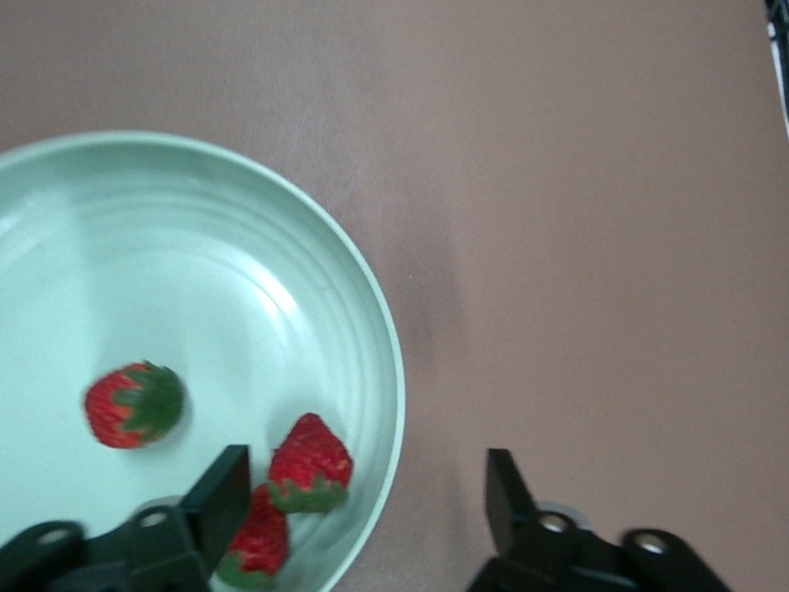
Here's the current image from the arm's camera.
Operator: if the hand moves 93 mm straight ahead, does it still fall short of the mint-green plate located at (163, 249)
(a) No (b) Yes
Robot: (a)
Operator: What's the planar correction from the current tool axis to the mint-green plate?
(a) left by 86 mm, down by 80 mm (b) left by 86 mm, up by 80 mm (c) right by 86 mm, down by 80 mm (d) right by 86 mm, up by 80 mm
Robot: (b)
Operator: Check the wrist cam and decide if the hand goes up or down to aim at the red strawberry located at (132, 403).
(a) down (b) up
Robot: (b)
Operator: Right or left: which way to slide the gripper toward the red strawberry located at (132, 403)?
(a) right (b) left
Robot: (b)
